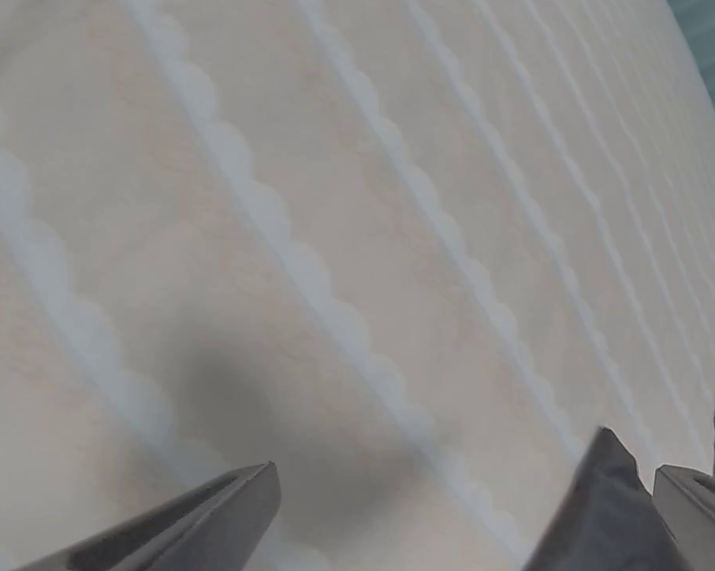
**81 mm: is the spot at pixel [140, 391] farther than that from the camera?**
Yep

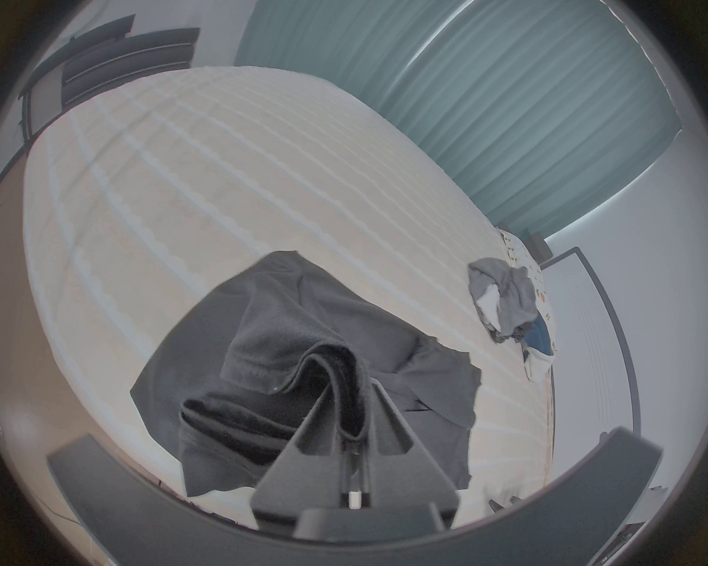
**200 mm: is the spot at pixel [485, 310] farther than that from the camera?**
Yep

